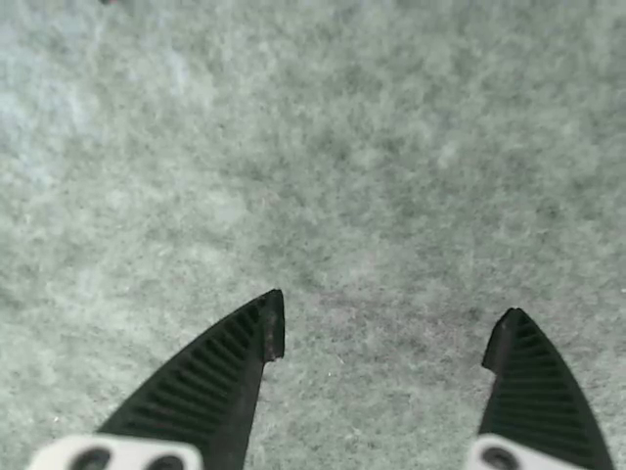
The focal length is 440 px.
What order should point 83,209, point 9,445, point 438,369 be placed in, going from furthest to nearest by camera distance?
point 9,445, point 438,369, point 83,209

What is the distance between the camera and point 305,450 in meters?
0.157

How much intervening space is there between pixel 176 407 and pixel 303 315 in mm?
53

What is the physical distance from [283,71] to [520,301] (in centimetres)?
9.0

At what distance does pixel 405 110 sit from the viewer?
10.3 centimetres

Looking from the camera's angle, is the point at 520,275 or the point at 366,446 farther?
the point at 366,446

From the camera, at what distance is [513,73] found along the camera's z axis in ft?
0.326

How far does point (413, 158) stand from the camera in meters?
0.108

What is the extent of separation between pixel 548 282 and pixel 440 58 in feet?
0.226

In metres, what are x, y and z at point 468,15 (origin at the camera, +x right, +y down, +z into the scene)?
(0.031, -0.047, 0.094)

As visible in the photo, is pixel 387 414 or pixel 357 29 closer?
pixel 357 29

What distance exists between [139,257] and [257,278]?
3.3 cm

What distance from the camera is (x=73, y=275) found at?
0.126 meters

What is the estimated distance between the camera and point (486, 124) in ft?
0.342

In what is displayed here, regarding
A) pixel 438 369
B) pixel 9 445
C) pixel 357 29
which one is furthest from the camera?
pixel 9 445

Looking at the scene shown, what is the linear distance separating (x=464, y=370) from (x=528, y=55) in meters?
0.092

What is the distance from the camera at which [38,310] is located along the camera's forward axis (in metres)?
0.132

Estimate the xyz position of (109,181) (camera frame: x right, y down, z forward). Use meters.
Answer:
(-0.054, -0.014, 0.113)

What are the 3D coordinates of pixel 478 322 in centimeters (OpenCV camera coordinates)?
(4.6, 2.6, 13.0)

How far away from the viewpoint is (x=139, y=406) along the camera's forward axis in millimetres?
81

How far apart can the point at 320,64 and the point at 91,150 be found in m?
0.060

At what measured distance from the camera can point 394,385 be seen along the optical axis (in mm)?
142

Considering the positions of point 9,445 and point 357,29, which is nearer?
point 357,29
